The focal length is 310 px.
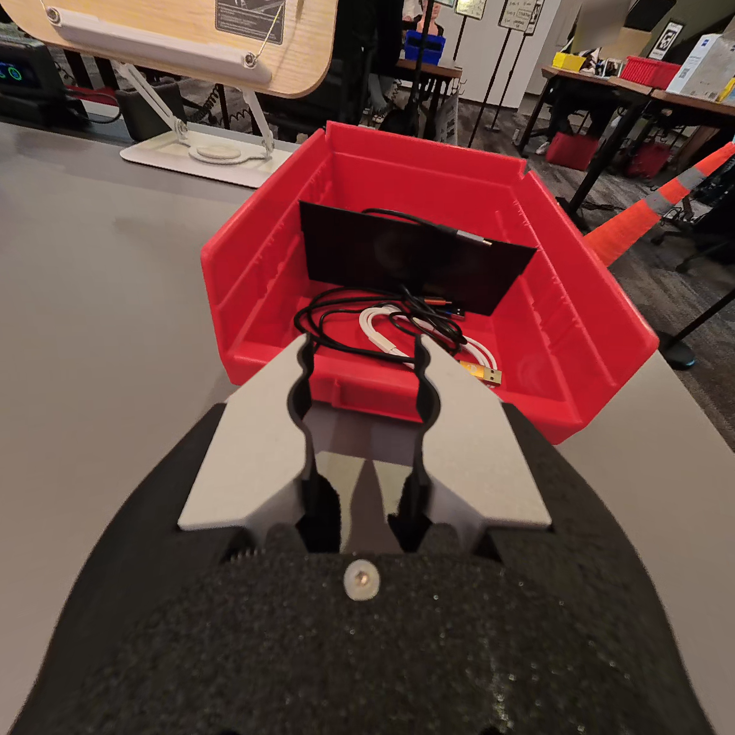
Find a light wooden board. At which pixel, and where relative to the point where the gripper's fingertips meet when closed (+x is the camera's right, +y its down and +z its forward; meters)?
(170, 18), offset (-0.203, -0.346, 0.168)

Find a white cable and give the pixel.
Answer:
(376, 337)

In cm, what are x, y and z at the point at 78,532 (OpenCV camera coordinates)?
(-13.9, 7.9, 14.8)

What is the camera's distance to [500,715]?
0.038 meters

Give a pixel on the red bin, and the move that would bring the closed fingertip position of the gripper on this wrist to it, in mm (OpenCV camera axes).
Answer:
[577,318], offset (129, -15, 36)

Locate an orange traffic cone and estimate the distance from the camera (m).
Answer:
(644,214), 1.434 m

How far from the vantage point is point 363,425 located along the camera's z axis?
0.690ft

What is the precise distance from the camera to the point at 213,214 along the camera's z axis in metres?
0.365

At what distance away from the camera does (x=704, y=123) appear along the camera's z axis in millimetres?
1890

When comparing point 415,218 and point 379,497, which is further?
point 415,218

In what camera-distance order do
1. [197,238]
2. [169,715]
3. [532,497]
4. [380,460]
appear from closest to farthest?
[169,715], [532,497], [380,460], [197,238]

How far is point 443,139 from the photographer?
1991mm

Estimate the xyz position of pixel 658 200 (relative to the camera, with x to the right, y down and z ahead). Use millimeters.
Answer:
(1311, -751, 1388)

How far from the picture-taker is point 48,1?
1.027 ft

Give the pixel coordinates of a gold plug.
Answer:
(483, 371)

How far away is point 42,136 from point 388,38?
1.677 m

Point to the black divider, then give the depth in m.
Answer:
(397, 258), 0.269 m

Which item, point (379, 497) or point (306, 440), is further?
point (379, 497)

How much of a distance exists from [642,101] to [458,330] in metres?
2.671

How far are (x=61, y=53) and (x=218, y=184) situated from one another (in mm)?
3748

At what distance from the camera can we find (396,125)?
5.982 feet

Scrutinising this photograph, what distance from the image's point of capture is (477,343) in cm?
26.1

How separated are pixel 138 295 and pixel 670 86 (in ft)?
9.221
